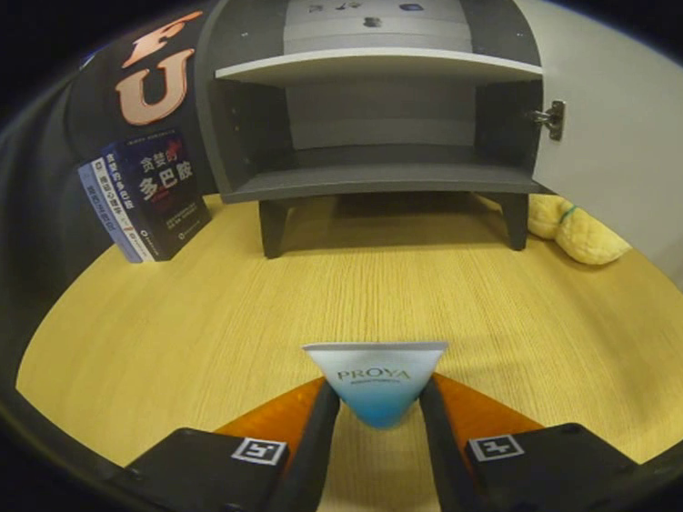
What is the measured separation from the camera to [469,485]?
52 millimetres

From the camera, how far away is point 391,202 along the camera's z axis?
0.562 m

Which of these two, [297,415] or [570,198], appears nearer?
[297,415]

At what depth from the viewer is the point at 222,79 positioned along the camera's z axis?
301 mm

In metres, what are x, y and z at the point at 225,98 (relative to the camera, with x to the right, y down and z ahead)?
(-0.160, -0.241, 0.321)

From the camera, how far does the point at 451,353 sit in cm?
24.1

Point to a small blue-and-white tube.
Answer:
(377, 382)

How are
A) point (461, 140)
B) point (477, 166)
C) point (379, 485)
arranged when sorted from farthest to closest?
point (461, 140)
point (477, 166)
point (379, 485)

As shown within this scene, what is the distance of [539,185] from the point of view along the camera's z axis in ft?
1.014

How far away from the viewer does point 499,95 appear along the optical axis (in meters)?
0.379

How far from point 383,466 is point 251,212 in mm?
562

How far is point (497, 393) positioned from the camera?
0.195m

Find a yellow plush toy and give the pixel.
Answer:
(578, 231)

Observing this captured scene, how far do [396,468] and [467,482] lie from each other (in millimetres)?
136

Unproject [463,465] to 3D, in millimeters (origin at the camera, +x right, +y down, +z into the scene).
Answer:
(35, 72, 62)

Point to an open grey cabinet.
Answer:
(380,124)

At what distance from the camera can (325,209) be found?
55.2 cm

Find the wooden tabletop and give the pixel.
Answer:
(198,324)

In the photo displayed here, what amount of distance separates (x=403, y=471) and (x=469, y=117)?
26.51 inches

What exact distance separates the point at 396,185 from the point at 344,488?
0.354m

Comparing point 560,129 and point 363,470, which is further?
point 560,129
